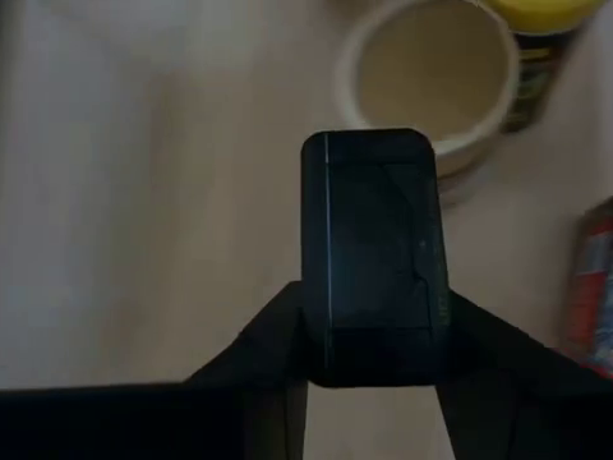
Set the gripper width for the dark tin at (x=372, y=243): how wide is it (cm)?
~3.0 centimetres
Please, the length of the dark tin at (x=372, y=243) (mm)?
~56 millimetres
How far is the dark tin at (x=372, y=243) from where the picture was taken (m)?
~0.088 metres
